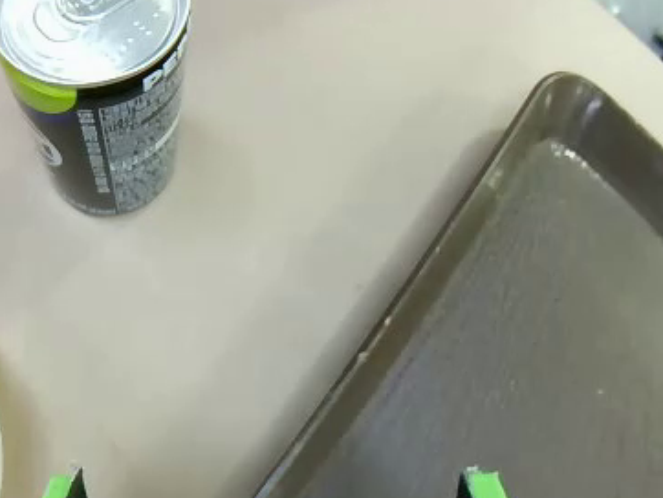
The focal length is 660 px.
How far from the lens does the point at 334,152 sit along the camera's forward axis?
276 millimetres

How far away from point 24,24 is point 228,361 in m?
0.146

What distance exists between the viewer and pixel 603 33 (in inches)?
12.93

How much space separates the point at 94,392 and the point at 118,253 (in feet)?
0.178

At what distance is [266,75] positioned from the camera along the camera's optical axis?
0.277m

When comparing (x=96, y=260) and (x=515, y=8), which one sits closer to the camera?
(x=96, y=260)

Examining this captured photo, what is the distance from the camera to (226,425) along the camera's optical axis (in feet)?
0.786

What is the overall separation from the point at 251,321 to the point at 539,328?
123 mm

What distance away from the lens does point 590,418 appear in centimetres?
27.2

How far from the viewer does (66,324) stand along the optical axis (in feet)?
0.771

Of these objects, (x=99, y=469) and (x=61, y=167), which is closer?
(x=61, y=167)

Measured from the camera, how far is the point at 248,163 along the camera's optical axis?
26.6 cm

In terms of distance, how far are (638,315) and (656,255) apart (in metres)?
0.034

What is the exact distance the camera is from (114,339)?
0.238 meters

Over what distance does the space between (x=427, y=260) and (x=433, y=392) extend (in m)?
0.054

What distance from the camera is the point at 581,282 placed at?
0.287 meters

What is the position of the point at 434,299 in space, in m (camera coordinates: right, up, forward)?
(0.042, -0.020, 0.267)

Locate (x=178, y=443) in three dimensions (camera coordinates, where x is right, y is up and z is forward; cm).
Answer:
(-5.6, -7.2, 23.4)

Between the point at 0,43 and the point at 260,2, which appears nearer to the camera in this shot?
the point at 0,43

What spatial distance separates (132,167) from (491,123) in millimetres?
169

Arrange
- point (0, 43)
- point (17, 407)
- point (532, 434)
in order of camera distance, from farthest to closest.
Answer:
1. point (532, 434)
2. point (17, 407)
3. point (0, 43)

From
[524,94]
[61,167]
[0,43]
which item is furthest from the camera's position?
[524,94]

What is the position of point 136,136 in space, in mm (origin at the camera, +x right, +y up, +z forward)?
(-55, 33, 181)
